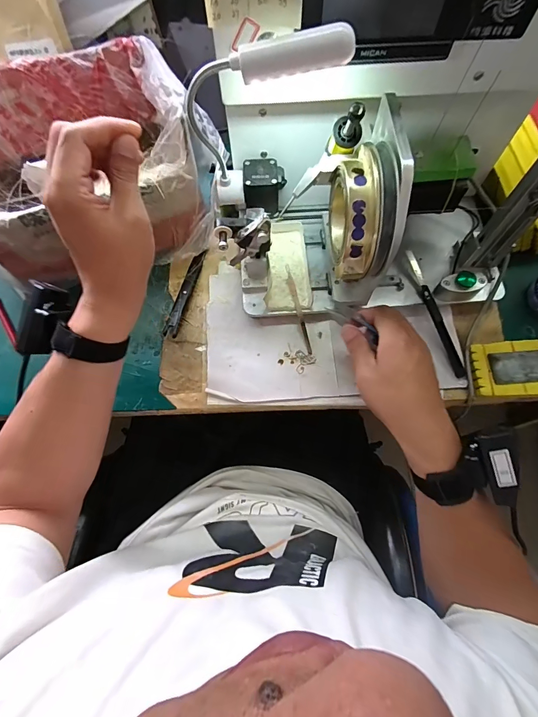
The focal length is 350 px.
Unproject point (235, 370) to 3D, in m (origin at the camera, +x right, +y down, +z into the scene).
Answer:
(-0.043, 0.016, 0.451)

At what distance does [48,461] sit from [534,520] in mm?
1208

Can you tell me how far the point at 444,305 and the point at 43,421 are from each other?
0.484 meters

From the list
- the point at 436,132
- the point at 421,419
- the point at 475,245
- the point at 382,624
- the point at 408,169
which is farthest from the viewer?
the point at 475,245

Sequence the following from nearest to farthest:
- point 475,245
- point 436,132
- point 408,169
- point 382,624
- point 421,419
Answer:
point 382,624 → point 408,169 → point 421,419 → point 436,132 → point 475,245

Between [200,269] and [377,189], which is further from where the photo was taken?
[200,269]

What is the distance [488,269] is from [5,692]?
2.016 feet

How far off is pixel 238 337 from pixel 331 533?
27.0 cm

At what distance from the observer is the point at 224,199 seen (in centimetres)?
44.3

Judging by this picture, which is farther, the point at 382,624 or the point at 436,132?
the point at 436,132

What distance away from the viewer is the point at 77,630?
9.53 inches

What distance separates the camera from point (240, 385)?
0.445 m

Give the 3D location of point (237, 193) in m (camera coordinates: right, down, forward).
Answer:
(-0.039, -0.203, 0.443)

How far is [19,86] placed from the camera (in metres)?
0.424

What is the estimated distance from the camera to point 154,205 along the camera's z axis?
429 millimetres

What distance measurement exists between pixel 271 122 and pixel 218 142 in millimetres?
88

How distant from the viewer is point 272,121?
40.9cm

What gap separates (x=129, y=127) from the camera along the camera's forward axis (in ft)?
0.952

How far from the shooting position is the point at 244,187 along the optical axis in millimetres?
436

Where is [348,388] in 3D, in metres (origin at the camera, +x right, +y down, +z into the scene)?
(0.099, 0.038, 0.437)

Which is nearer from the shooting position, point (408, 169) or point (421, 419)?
point (408, 169)

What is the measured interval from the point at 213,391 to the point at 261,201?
0.801 ft

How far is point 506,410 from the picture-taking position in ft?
3.264
